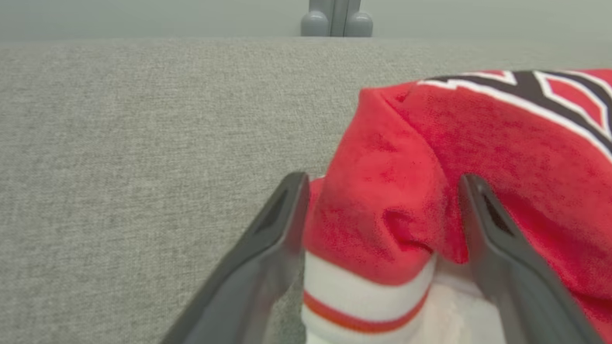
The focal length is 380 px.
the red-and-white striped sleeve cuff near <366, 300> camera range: 8.0 centimetres.
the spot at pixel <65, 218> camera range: 15.2 centimetres.
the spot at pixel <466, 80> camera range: 8.6 centimetres.
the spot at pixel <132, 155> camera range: 17.5 centimetres.
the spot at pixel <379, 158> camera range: 8.5 centimetres.
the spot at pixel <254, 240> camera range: 8.3 centimetres.
